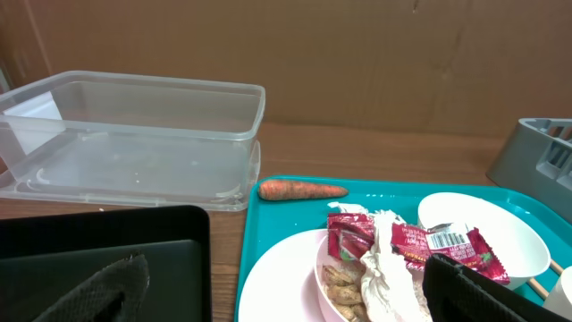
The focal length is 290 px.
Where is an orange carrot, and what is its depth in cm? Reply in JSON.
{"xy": [274, 189], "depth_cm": 36.8}
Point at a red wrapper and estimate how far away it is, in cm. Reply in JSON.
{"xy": [417, 242], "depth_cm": 26.0}
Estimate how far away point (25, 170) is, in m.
0.36
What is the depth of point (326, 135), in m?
0.58
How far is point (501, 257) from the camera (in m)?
0.31
